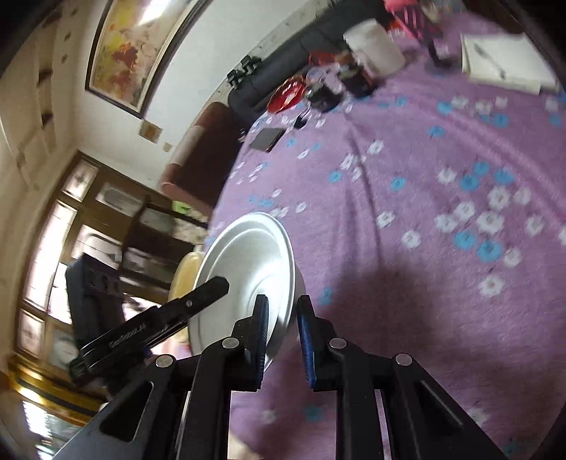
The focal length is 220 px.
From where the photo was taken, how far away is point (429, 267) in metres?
0.160

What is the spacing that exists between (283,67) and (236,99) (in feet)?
1.594

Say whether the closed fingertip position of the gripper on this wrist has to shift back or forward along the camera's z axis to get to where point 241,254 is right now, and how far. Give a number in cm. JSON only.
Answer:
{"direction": "forward", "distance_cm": 5.5}

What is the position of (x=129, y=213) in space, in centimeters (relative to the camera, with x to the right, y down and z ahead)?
(-228.2, -46.7, 270.8)

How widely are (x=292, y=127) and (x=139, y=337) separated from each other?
522mm

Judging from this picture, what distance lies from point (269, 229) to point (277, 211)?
0.779 feet

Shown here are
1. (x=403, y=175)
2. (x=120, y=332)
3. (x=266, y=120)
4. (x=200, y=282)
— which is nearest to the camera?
(x=120, y=332)

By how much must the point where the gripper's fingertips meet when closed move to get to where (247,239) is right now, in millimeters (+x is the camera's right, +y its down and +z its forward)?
(-27, -41, 44)

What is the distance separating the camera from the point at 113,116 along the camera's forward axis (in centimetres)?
170.9

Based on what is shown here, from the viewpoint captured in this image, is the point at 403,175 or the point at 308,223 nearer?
the point at 403,175

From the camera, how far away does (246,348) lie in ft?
0.256

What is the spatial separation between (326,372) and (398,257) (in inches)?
6.27

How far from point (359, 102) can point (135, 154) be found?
315.7cm

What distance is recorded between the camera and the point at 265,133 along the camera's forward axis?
57.9 centimetres

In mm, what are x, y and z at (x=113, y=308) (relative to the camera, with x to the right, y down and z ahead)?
(-160, 61, 157)

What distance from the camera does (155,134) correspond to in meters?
2.052

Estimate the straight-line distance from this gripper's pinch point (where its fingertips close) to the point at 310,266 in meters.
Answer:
0.147

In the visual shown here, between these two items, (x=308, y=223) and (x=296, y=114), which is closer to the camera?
(x=308, y=223)

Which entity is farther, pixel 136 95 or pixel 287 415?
pixel 136 95

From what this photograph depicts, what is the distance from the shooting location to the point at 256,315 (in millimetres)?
100

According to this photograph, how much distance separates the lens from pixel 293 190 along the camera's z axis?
36.5 cm

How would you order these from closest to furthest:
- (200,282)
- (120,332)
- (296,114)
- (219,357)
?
(219,357) < (120,332) < (200,282) < (296,114)

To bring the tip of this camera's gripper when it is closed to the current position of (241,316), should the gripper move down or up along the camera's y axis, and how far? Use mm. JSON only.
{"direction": "down", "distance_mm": 25}

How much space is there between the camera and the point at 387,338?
0.536 ft

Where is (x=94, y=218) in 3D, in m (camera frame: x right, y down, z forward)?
(-2.664, -0.371, 2.263)

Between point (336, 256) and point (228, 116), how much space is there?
6.185 ft

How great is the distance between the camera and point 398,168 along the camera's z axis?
0.220 meters
